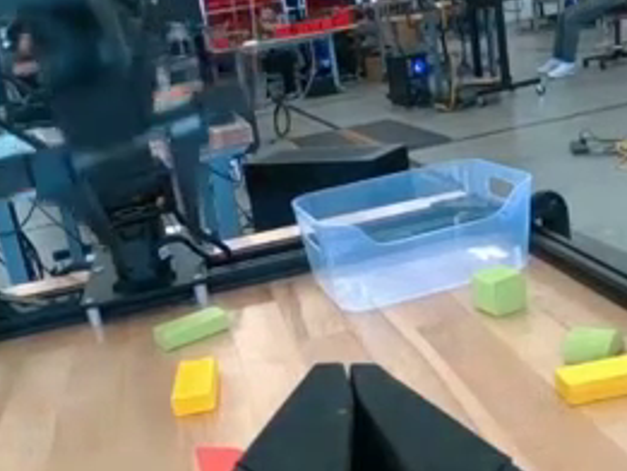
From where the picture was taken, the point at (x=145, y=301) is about 76.7 centimetres away.
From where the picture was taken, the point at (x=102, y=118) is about 50.0 centimetres away.
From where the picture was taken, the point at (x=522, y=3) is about 549.6 centimetres away.
